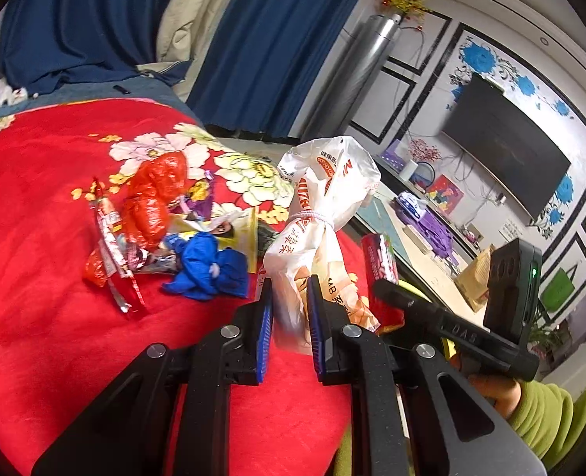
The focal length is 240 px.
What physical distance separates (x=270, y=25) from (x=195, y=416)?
2.058m

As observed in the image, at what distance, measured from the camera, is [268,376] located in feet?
0.566

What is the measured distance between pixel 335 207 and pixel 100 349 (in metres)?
0.192

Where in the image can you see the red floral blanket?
(35, 199)

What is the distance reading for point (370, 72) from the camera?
5.985ft

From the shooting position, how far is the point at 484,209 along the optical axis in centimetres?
165.1

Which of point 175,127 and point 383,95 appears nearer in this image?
point 175,127

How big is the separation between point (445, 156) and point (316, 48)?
1.518m

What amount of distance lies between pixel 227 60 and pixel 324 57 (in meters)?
0.947

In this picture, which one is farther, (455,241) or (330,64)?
(330,64)

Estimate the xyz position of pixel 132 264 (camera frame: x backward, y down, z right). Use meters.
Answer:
(-0.141, 0.019, -0.112)

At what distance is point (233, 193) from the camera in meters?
0.343

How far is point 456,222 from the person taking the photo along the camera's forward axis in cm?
183.6

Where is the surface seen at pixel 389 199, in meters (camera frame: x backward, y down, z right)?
(-1.247, -0.213, 0.535)

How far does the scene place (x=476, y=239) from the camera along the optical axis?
5.703 feet

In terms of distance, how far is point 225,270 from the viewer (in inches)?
8.44

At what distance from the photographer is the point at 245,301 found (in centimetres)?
21.7

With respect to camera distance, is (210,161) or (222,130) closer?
(210,161)
